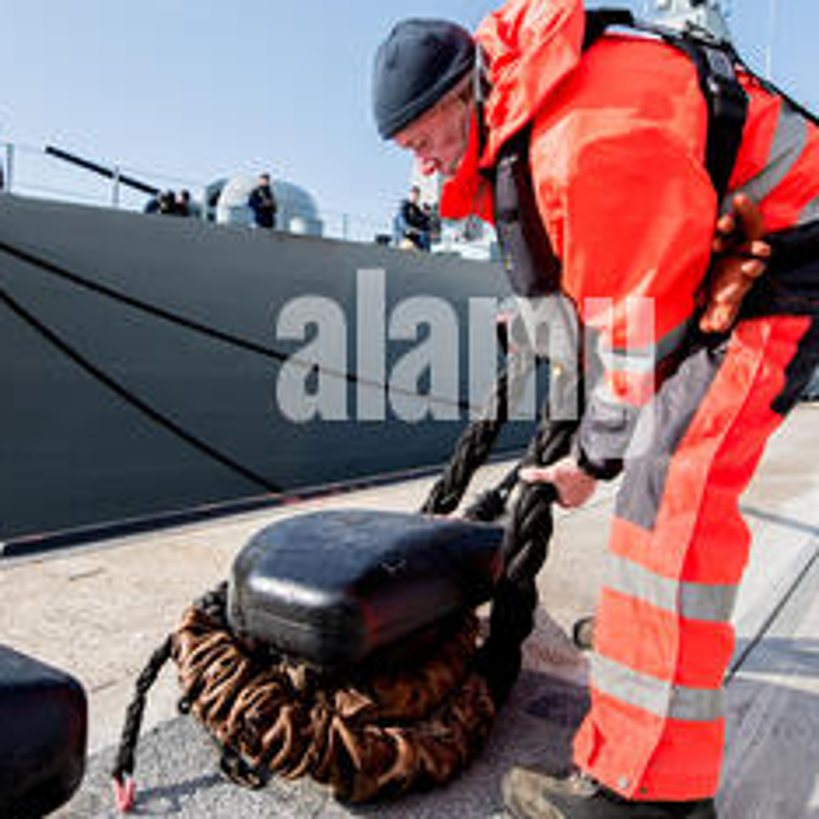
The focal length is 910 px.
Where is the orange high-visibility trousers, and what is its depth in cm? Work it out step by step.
Position in the image: (687, 561)
Edge pixels: (628, 796), (747, 323)
Size in pixels = √((747 - 628)² + (796 - 323)²) = 488 px
Real size ≈ 71.5 cm
Depth = focal length · real size / size in pixels = 910 · 71.5 / 488 = 133.3 cm
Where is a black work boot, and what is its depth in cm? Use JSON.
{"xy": [607, 817], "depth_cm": 131.9}
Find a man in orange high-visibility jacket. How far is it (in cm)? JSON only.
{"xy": [649, 355], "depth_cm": 134.8}
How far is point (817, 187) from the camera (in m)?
1.478
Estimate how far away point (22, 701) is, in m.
0.752
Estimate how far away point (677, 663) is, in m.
1.311
